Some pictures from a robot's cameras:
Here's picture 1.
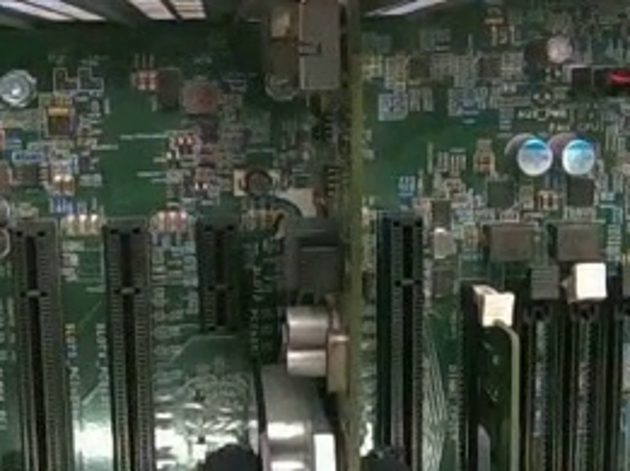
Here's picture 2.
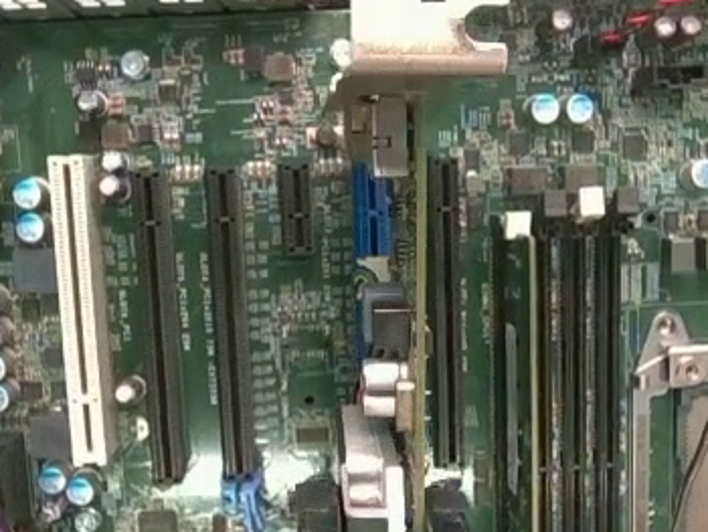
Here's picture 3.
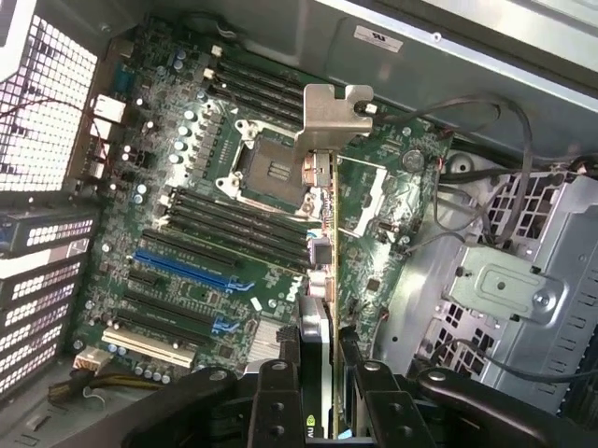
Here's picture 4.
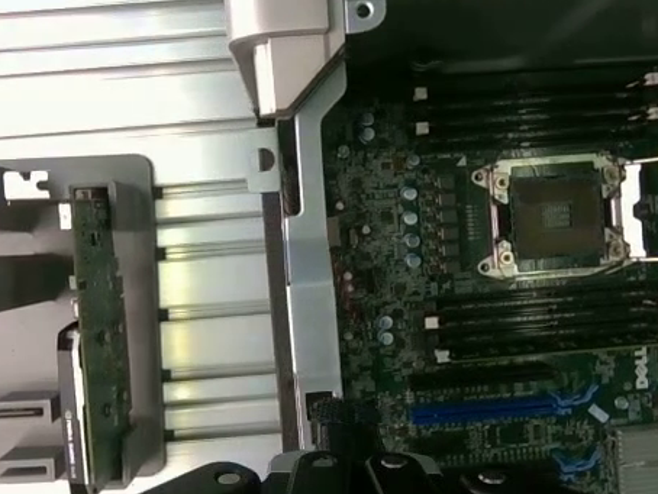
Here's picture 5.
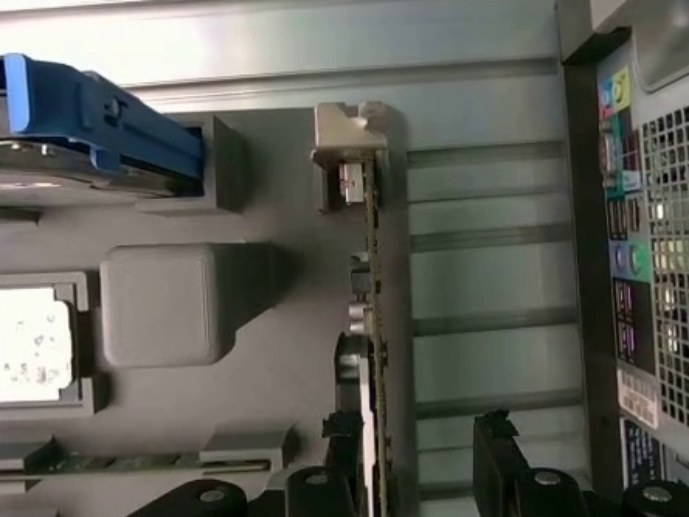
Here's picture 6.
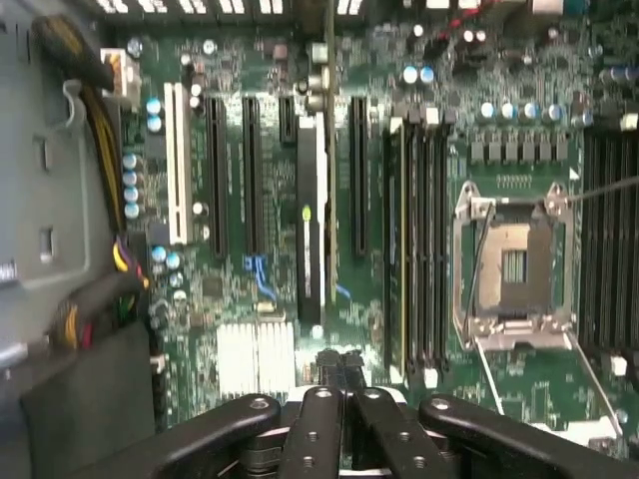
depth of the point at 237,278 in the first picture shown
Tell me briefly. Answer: Around 0.211 m.
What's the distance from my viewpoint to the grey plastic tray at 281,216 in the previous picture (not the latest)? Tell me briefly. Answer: About 0.286 m from the camera.
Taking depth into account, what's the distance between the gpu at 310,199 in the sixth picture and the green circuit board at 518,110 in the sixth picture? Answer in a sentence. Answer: I'd say 0.160 m.
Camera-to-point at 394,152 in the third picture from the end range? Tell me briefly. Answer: About 0.353 m from the camera.
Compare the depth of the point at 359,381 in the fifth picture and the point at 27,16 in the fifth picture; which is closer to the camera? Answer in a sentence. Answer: I'd say the point at 359,381 in the fifth picture.
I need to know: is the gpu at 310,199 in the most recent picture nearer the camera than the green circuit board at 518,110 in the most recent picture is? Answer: Yep
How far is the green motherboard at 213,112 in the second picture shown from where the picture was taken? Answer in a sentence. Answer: The green motherboard at 213,112 in the second picture shown sits about 0.224 m away.
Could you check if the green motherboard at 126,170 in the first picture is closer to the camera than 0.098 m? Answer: Nope
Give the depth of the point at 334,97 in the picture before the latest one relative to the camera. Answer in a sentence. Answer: It's roughly 0.288 m from the lens.
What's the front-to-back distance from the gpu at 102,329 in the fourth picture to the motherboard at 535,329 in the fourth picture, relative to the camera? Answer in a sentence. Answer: The motherboard at 535,329 in the fourth picture is farther by 0.049 m.
